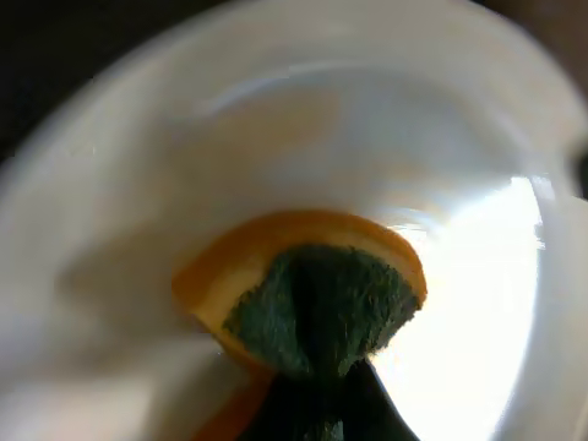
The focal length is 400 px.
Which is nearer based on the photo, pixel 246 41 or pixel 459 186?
pixel 246 41

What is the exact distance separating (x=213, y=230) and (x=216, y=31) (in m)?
0.043

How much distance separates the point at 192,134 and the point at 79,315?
0.045 meters

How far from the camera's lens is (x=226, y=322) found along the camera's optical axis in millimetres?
93

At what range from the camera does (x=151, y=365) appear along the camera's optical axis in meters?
0.094

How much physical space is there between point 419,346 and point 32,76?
120mm

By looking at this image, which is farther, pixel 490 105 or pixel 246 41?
pixel 490 105

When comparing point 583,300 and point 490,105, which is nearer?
point 490,105

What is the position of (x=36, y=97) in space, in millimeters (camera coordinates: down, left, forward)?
(-23, 47, 77)

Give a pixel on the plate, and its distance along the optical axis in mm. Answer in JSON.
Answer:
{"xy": [426, 135], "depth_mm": 110}

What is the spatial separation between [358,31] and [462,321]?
0.315 feet

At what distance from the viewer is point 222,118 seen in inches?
3.52

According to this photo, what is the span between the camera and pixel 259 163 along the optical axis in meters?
0.094

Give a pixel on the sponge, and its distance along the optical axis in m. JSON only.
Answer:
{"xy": [322, 306], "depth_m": 0.091}

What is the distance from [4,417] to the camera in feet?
0.278

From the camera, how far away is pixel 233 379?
102 millimetres

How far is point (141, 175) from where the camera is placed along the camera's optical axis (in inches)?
3.37

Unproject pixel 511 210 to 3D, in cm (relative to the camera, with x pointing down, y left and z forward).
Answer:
(-0.4, -7.3, 12.8)

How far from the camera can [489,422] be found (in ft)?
0.476
